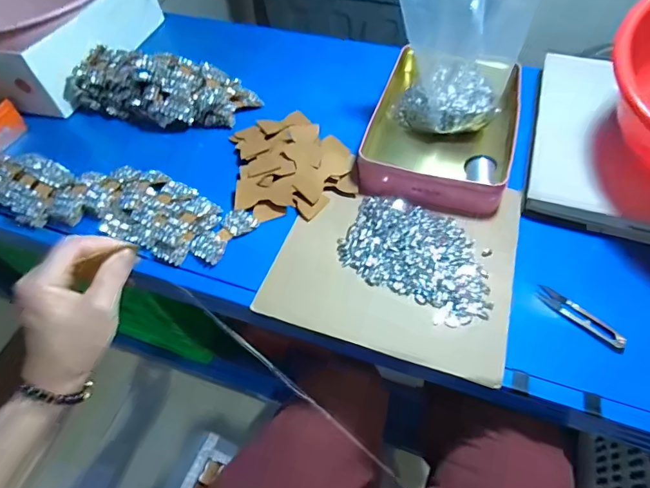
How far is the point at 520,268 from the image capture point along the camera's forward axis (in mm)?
671

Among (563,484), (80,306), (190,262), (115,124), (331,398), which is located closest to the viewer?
(80,306)

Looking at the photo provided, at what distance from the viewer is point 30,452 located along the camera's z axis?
28.6 cm

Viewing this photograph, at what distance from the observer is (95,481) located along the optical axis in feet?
3.37

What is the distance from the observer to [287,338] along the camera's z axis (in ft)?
2.42

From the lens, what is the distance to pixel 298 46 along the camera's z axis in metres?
0.81

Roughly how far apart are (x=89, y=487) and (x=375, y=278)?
0.98 meters

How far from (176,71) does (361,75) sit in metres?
0.33

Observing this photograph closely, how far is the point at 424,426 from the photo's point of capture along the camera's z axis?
2.137 ft

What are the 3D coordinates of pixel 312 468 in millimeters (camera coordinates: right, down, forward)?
(-15, 268, 496)

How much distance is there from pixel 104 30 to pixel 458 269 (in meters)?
0.77

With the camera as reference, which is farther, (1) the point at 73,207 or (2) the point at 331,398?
(2) the point at 331,398

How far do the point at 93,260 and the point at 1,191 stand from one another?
1.380 feet

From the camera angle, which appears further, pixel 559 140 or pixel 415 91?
pixel 415 91

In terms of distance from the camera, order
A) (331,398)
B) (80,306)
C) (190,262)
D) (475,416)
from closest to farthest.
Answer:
(80,306)
(190,262)
(475,416)
(331,398)

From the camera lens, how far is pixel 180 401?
106.7 cm

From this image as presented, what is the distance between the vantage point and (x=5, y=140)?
68.9cm

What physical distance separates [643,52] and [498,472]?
604 mm

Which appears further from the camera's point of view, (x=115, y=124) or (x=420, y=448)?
(x=115, y=124)

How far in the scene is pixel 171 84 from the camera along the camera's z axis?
0.66 m

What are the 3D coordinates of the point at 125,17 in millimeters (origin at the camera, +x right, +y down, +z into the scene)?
(-402, -458, 819)

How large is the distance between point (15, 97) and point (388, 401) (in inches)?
31.55

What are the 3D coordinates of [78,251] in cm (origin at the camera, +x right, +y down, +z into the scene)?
(-18.4, 0.5, 31.3)
